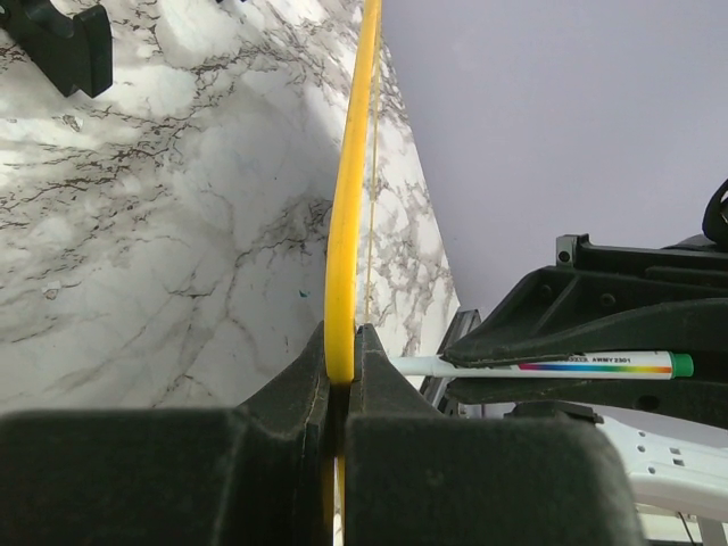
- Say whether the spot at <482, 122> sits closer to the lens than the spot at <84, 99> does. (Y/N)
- N
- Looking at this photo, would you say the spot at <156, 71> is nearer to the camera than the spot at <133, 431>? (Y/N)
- N
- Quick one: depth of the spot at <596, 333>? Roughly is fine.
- 18 cm
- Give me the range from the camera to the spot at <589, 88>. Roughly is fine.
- 56 cm
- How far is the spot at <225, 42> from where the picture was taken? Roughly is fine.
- 27 cm
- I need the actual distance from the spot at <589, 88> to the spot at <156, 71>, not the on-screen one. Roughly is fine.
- 53 cm
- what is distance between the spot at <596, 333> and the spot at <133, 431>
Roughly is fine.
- 18 cm
